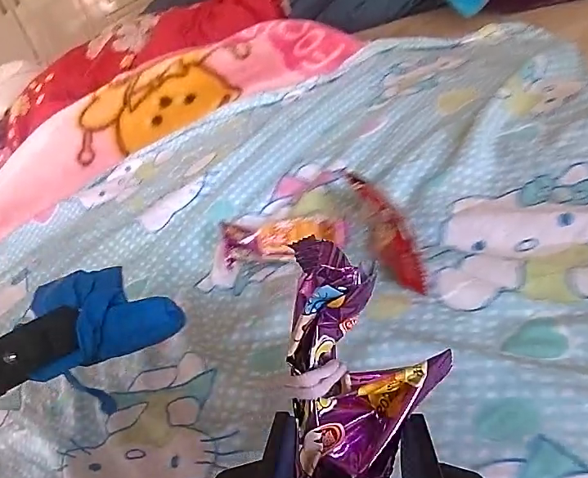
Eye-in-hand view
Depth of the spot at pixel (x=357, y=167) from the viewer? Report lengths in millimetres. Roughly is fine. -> 342mm.
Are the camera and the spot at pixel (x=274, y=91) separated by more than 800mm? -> No.
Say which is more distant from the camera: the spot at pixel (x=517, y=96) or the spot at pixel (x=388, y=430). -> The spot at pixel (x=517, y=96).
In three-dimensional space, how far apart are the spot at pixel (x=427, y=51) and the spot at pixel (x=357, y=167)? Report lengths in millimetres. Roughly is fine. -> 251mm.
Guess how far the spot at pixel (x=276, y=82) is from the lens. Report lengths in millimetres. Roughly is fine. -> 571mm.
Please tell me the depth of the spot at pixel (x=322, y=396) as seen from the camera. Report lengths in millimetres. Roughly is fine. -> 111mm.
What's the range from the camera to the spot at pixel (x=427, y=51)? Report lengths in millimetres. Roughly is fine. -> 510mm.
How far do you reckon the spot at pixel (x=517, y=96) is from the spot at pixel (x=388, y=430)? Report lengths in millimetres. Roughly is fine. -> 302mm.
